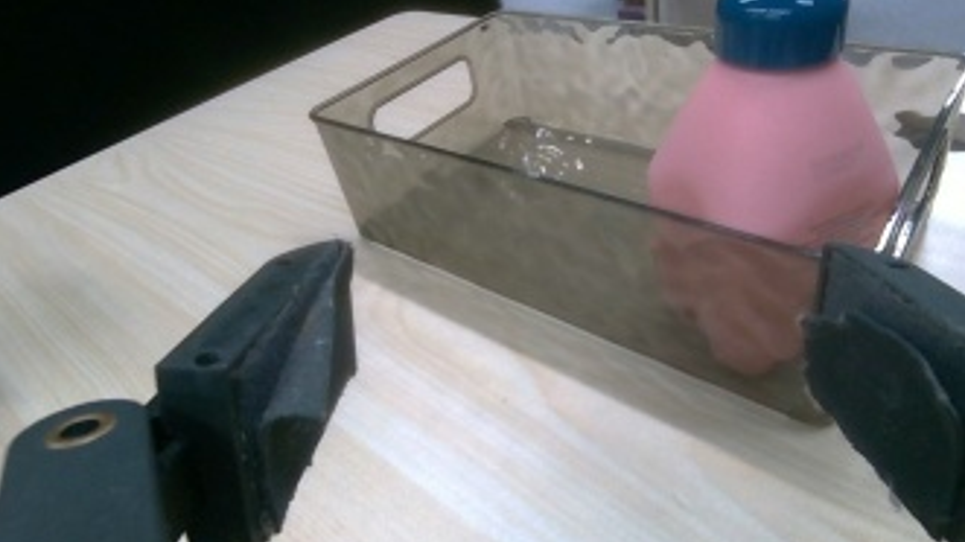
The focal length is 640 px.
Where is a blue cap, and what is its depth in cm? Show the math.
Pixel: (782, 10)
Edges: (718, 8), (846, 8)
Size in the image = 846 - 718 = 128 px
True size ≈ 3.5 cm
Depth = focal length · true size / size in the image = 640 · 3.5 / 128 = 17.5 cm
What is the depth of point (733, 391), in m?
0.236
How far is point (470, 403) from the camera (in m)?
0.251
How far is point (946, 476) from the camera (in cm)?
7.0
